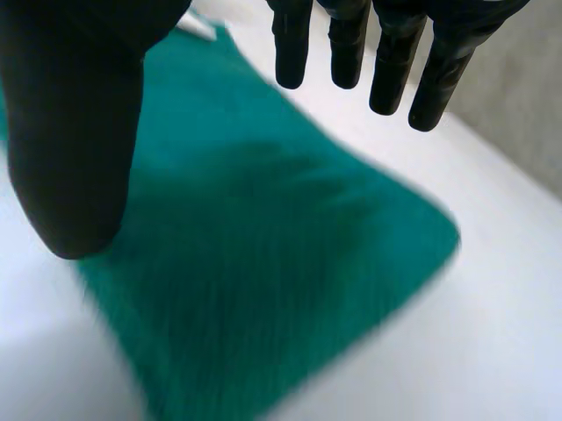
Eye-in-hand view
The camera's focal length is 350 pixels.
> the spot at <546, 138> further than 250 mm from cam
Yes.
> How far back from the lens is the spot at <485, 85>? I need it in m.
0.584 m.
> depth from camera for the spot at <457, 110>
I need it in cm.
62.1 cm.
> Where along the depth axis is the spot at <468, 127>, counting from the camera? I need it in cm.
61.1 cm.
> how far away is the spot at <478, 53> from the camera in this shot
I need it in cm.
58.2 cm.
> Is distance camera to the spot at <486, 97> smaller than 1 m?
Yes.
